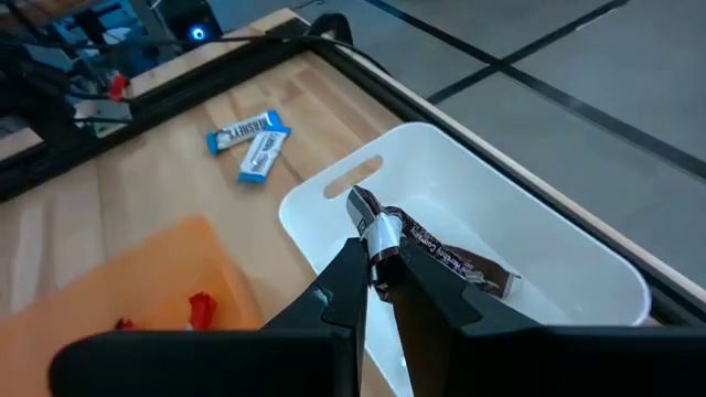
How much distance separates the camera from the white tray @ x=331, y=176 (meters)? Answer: 0.274 m.
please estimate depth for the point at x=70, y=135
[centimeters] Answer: 46.5 cm.
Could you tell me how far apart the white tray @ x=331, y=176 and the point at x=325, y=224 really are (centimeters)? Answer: 4.7 cm.
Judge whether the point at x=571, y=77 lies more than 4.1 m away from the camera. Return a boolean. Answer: False
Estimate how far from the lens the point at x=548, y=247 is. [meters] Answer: 0.229 m.
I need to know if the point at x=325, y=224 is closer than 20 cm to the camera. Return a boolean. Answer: False
